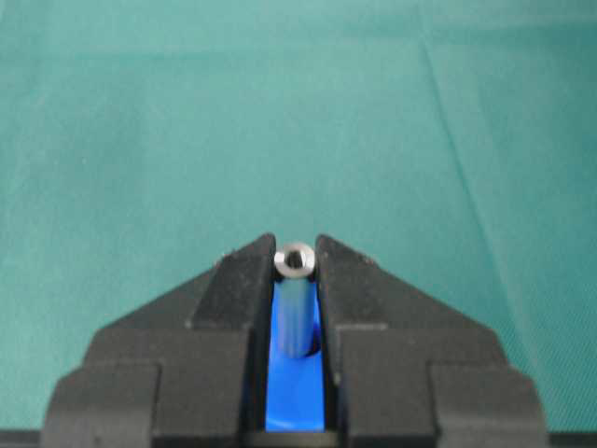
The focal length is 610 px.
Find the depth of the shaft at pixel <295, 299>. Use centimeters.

15.0

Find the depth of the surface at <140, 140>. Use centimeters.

30.1

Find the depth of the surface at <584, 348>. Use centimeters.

24.7

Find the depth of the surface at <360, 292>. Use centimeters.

11.1

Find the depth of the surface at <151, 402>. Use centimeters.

7.8

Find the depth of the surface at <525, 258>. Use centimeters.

27.0

